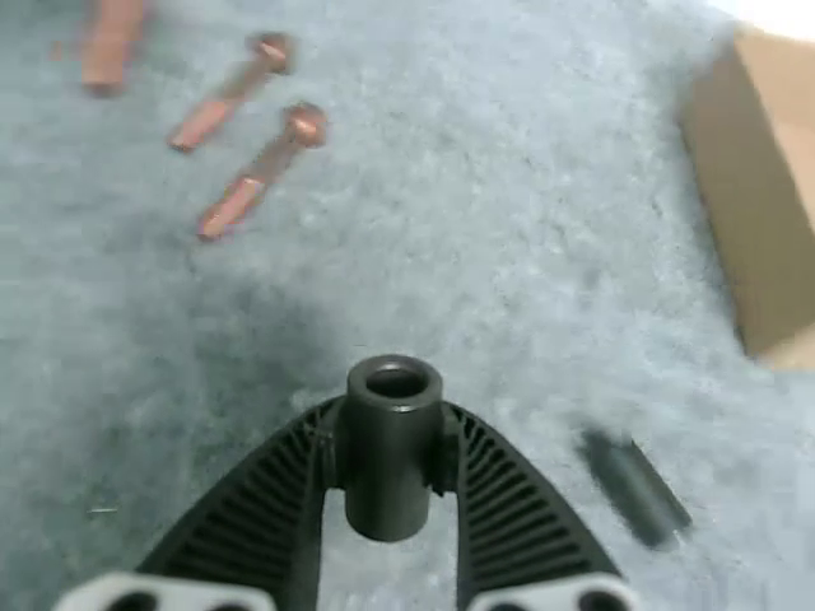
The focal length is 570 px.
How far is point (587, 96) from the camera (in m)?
0.309
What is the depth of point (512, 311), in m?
0.232
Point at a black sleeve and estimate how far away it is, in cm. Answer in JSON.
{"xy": [392, 419], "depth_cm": 10.6}
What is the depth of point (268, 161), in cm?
24.3
